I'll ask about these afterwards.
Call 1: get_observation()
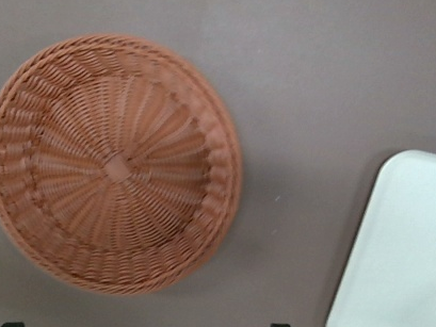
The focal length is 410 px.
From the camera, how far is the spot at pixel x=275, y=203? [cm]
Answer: 51.0 cm.
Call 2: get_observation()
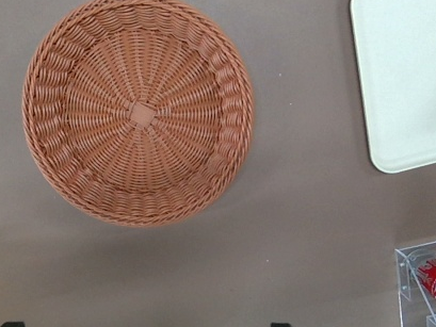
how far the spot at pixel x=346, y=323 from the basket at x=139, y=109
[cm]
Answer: 47.3 cm.
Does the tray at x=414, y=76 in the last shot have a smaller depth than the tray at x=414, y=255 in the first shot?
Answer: No.
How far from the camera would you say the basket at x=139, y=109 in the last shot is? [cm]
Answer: 55.8 cm.
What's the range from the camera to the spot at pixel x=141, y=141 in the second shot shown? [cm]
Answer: 56.8 cm.
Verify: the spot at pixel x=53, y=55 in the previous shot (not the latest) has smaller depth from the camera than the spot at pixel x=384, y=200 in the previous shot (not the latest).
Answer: Yes.
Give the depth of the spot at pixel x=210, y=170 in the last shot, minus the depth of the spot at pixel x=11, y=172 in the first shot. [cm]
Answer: 9.6 cm.
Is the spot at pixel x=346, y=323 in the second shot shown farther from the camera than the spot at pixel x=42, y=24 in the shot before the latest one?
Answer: Yes.
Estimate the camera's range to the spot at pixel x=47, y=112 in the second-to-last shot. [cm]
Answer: 48.2 cm.
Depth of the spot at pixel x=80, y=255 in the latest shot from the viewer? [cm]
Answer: 60.8 cm.
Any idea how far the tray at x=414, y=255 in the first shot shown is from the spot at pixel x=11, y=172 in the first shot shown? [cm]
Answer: 49.7 cm.
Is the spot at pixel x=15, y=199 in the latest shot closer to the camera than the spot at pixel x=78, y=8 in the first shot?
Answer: No.
